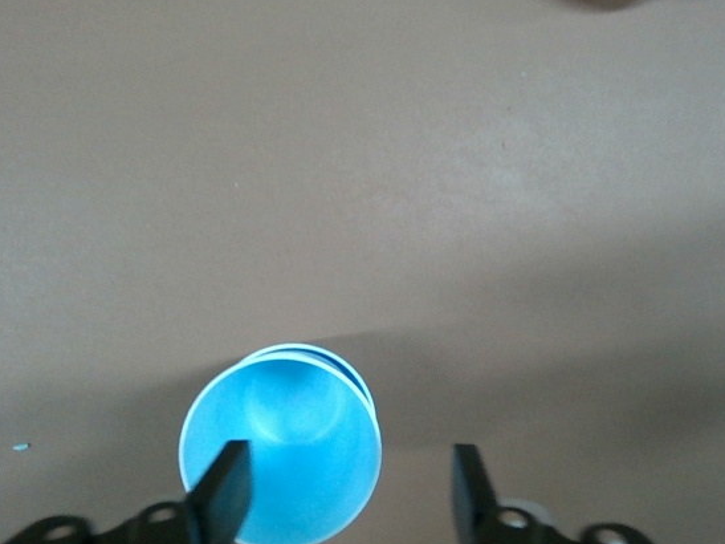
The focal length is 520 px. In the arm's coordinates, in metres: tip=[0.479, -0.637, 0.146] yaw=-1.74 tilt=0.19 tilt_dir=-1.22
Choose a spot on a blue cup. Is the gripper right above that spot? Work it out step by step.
Blue cup: pixel (294, 400)
Where the gripper would land: (327, 399)
Error right in the picture: about -0.018 m
Error up in the picture: about 0.000 m
Picture right, in the arm's axes = (cos(yaw), sin(yaw)) = (cos(-1.74), sin(-1.74)) = (-0.168, -0.986)
Picture up, in the arm's axes = (-sin(yaw), cos(yaw)) = (0.986, -0.168)
Move = error right * picture right + error up * picture up = -0.018 * (-0.168, -0.986) + 0.000 * (0.986, -0.168) = (0.003, 0.018) m
Goal = tip + move = (0.479, -0.637) + (0.003, 0.018) = (0.482, -0.619) m
Distance to move = sqrt(0.003^2 + 0.018^2) = 0.018 m
Lined up (within 0.02 m)? 0.018 < 0.02, so yes
